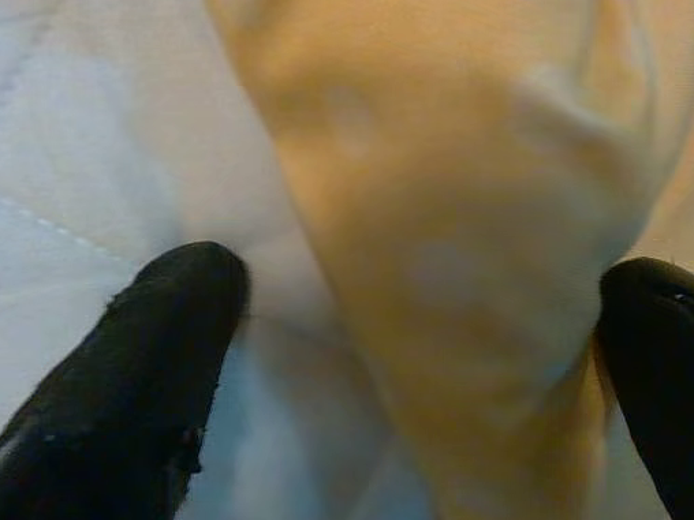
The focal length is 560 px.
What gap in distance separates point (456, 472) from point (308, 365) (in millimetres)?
32

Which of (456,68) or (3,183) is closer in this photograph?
(456,68)

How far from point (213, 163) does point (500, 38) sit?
5.1 centimetres

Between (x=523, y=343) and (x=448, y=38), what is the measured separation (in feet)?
0.151

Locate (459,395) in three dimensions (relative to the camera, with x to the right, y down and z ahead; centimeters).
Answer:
(1.8, 2.2, 8.9)

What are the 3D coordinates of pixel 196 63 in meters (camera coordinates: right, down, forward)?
(-0.025, -0.032, 0.092)

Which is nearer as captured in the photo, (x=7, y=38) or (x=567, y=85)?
(x=567, y=85)

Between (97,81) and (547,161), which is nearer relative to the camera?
(547,161)

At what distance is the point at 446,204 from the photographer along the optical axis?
0.258 ft

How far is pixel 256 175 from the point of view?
0.095 metres

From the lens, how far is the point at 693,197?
10.1cm

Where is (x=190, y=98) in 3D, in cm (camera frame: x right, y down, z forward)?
(-2.6, -2.7, 9.4)

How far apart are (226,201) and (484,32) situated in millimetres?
50

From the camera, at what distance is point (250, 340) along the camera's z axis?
4.11 inches

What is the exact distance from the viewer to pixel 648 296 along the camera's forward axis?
0.256 feet

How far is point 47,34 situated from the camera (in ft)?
0.323

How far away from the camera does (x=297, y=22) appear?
8.0cm

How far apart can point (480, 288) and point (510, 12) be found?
39mm

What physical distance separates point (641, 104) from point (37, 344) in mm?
105

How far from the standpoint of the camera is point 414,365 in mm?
91

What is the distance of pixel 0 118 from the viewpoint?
9.8 cm
